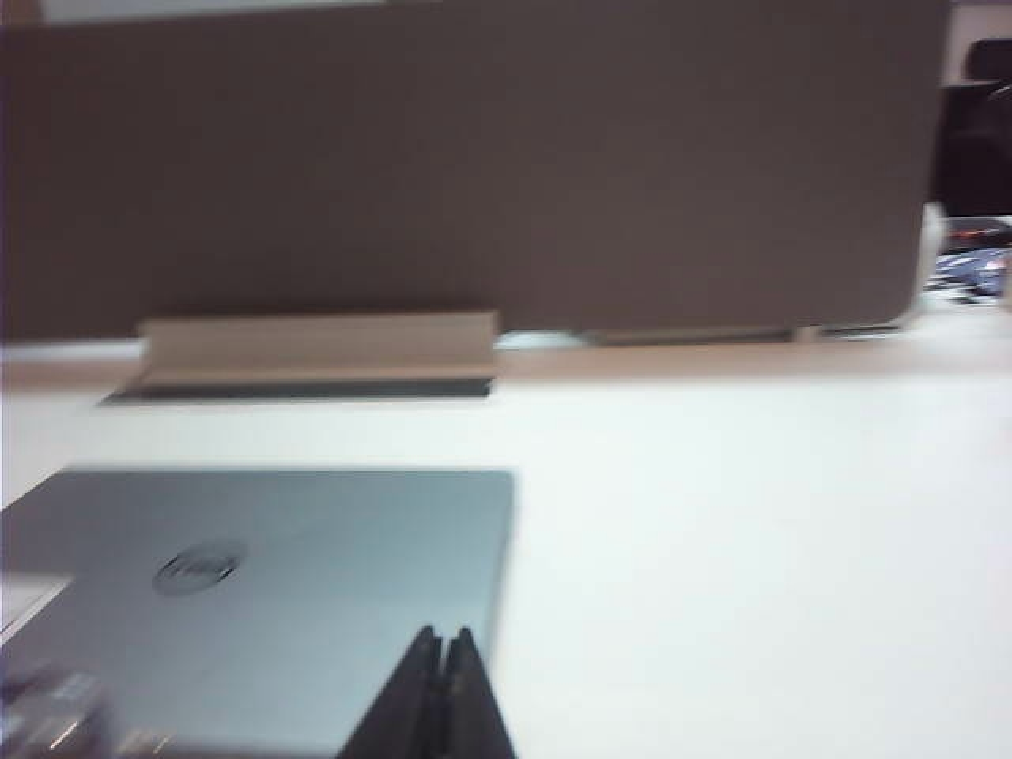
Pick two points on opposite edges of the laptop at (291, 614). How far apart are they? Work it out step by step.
True size ≈ 22.9 cm
Endpoints: (33, 614), (494, 614)
Size in the image = 494 - 33 = 461 px
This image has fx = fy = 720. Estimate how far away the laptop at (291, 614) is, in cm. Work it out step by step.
Depth = focal length · true size / size in the image = 720 · 22.9 / 461 = 35.8 cm
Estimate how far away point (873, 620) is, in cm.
35.6
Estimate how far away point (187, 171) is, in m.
0.702
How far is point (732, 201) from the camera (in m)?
0.687
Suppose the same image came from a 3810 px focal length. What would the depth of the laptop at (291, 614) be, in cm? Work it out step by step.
Depth = focal length · true size / size in the image = 3810 · 22.9 / 461 = 189.3 cm
